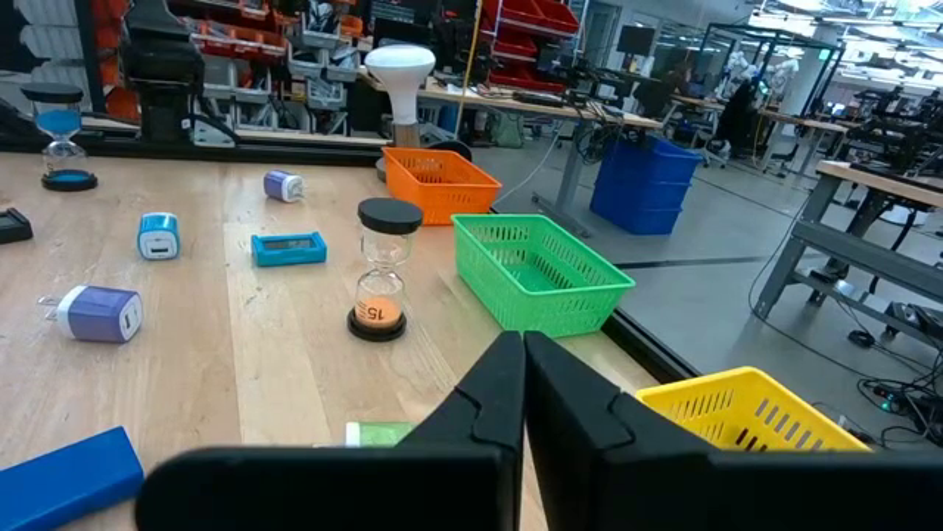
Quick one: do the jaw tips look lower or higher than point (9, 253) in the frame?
lower

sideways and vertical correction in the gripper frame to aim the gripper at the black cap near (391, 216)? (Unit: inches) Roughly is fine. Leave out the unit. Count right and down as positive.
-3, 1

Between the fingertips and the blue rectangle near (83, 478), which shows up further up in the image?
the fingertips

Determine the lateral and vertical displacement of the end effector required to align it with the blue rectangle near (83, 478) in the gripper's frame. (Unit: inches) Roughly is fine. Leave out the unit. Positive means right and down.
-7, 4

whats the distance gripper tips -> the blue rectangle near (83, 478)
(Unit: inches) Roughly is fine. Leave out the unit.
9

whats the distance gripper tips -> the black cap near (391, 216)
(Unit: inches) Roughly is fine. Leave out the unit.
10

